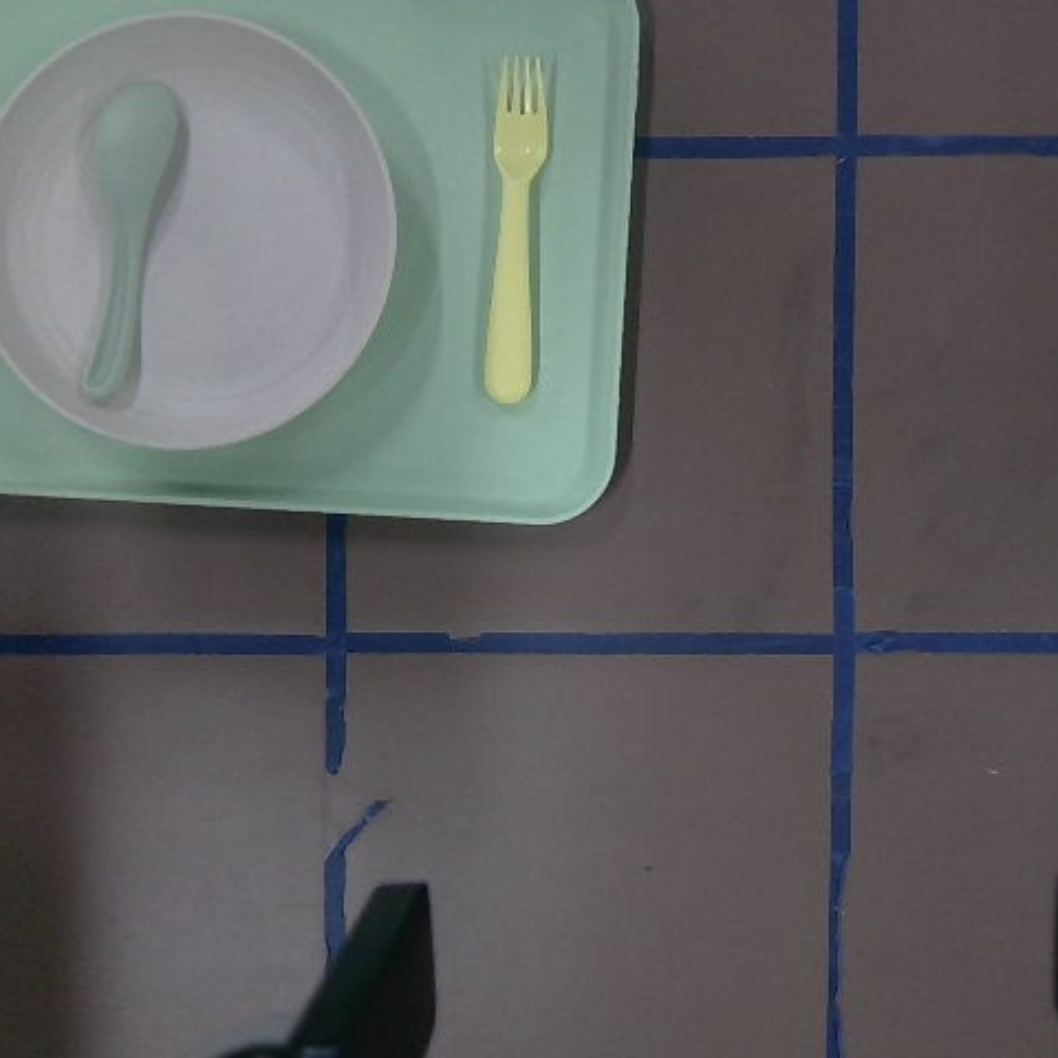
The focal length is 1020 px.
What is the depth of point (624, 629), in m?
0.491
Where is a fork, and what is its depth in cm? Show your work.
Pixel: (521, 111)
Edge pixels: (510, 402), (524, 59)
Size in pixels = √((524 - 510)² + (402 - 59)²) = 343 px
Actual size ≈ 16.3 cm
Distance = focal length · actual size / size in pixels = 1020 · 16.3 / 343 = 48.5 cm
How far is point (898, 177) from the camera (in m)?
0.485
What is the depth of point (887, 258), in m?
0.486
